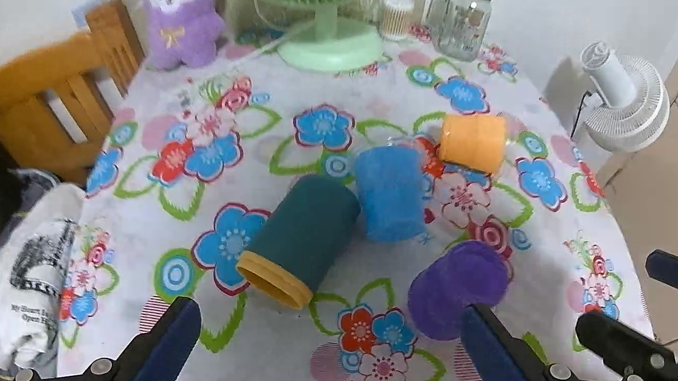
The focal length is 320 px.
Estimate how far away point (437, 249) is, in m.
0.295
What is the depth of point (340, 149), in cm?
36.1
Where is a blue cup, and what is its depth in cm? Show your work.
Position in the image: (390, 193)
Opposite edges: (358, 199), (425, 187)
Span in the image = √((425 − 358)² + (199 − 187)²) = 68 px
Physical span ≈ 6.1 cm
Depth = focal length × physical span ÷ span in the image = 320 × 6.1 ÷ 68 = 28.7 cm
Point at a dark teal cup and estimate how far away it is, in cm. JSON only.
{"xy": [302, 237], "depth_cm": 24.4}
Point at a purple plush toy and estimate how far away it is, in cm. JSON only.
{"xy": [181, 4], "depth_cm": 37.2}
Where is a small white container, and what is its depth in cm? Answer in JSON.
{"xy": [396, 15], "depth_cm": 45.7}
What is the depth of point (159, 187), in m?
0.334
